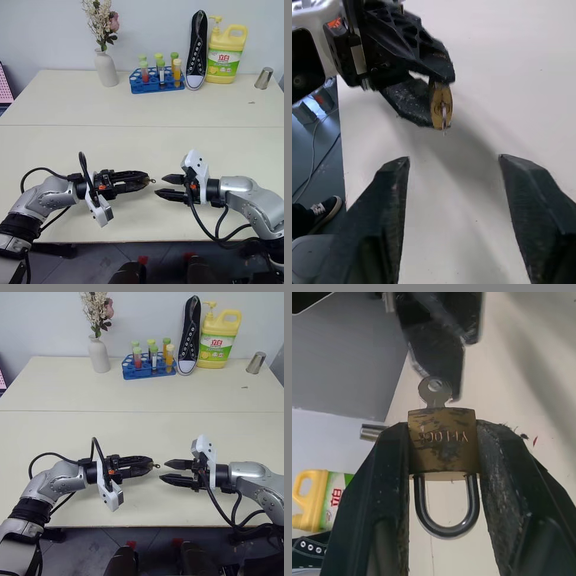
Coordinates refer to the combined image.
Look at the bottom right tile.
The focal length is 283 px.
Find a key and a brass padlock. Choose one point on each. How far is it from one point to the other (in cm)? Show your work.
Key: pixel (435, 391), depth ≈ 11.2 cm
Brass padlock: pixel (442, 441), depth ≈ 8.8 cm
Difference across the image ≈ 1.7 cm
Depth difference = 11.2 − 8.8 = 2.4 cm
Total distance = √(difference across the image² + depth difference²) = √(1.7² + 2.4²) = 2.9 cm
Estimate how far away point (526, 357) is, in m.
0.207
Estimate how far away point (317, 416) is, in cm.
90.7
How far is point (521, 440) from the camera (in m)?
0.077
